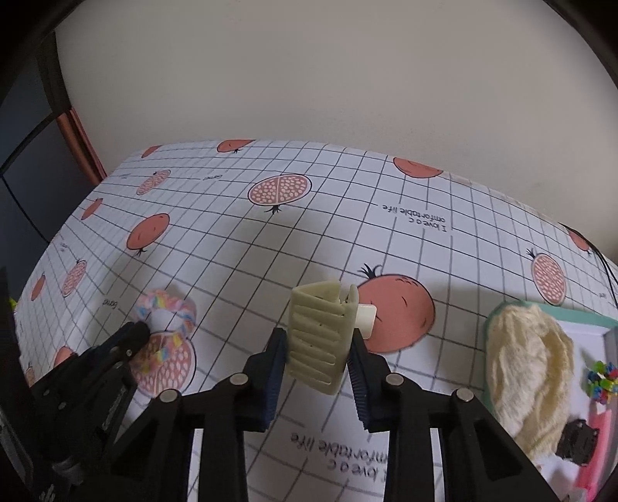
In this photo, of the point at (396, 168) and the scrunchie @ (166, 321), the one closer to the camera is the scrunchie @ (166, 321).
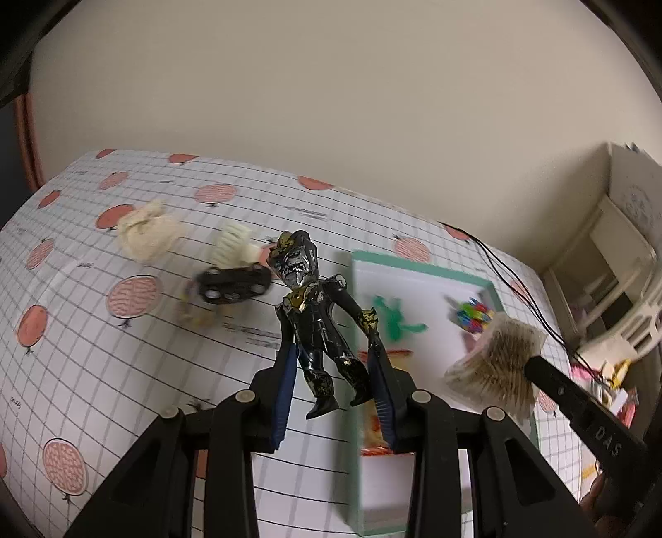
In this photo, of the point at (225, 243) and the teal tray @ (418, 268), the one closer to the camera is the point at (225, 243).
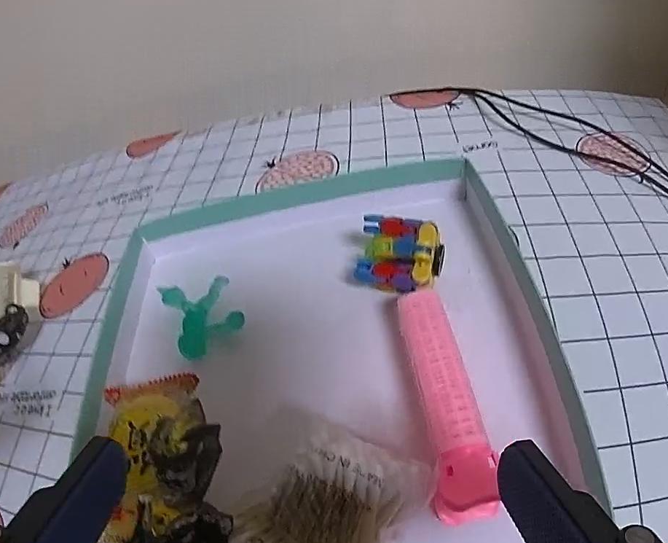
In this photo, of the point at (607, 141) and the tray @ (513, 266), the one closer to the camera is the tray @ (513, 266).
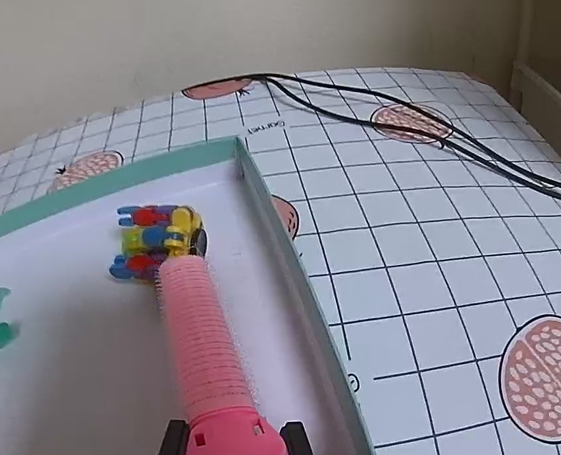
In this photo, of the pink hair roller @ (203, 342) and the multicoloured block toy @ (157, 240), the one closer to the camera is the pink hair roller.
